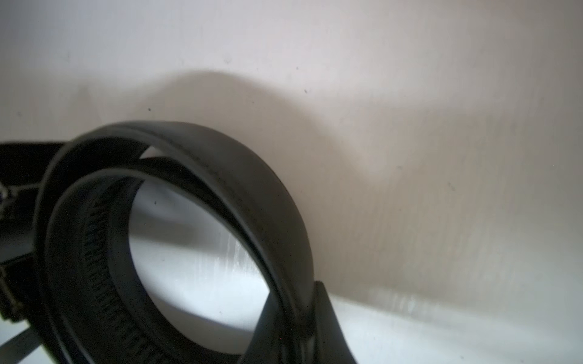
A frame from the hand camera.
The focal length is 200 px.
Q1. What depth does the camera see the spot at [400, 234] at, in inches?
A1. roughly 3.8 inches

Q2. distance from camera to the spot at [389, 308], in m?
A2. roughly 0.107 metres

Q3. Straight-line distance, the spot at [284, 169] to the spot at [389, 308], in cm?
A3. roughly 8.7 centimetres

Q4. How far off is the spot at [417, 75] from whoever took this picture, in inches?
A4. roughly 3.3 inches

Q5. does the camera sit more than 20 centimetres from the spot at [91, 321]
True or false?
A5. false

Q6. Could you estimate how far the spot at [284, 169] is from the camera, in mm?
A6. roughly 101 millimetres

